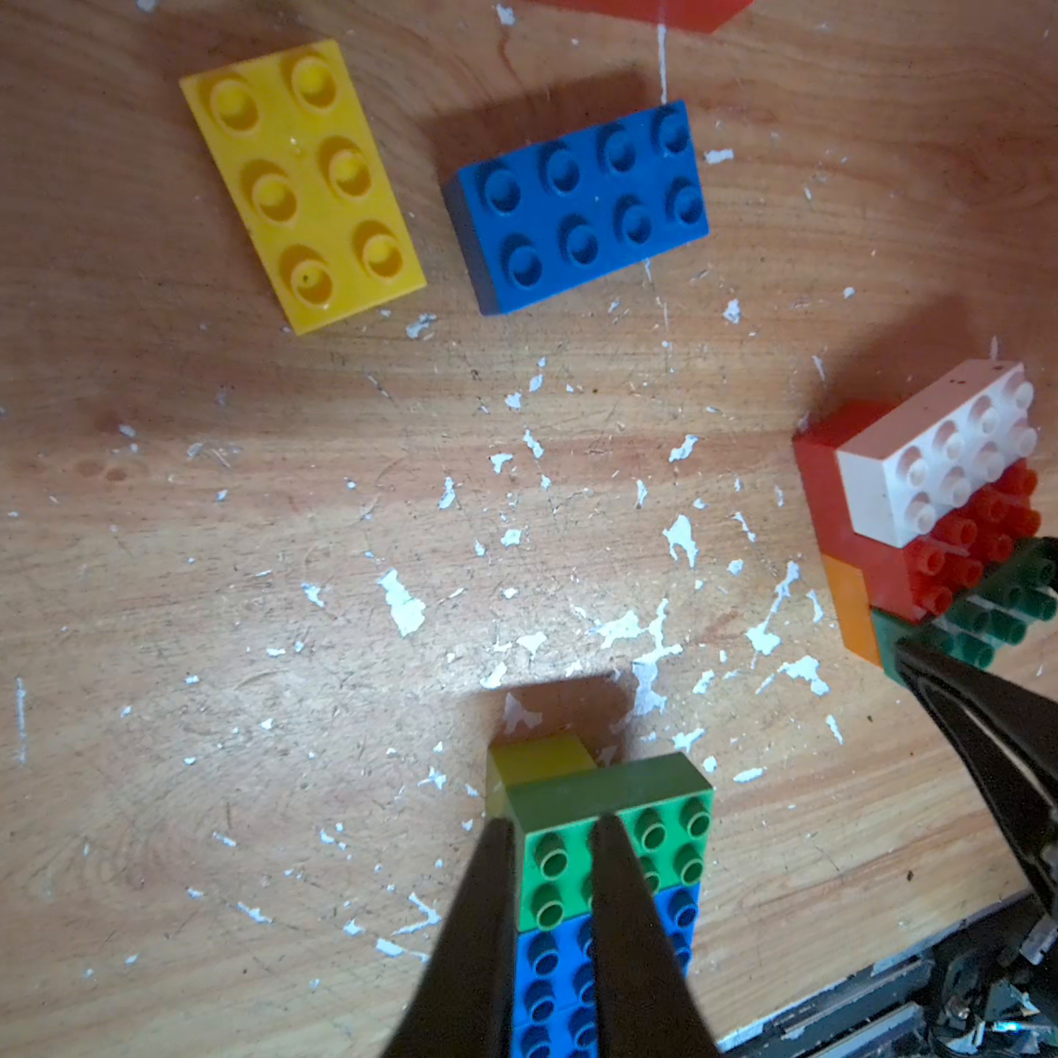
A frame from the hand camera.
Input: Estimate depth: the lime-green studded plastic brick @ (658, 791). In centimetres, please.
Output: Roughly 18.4 cm from the viewpoint.
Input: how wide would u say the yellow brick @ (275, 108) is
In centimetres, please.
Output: Approximately 3.1 cm.
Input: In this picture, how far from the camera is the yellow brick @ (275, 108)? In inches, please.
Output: It's 4.7 in away.
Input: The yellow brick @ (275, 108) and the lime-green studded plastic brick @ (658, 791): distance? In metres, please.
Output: Just about 0.191 m.
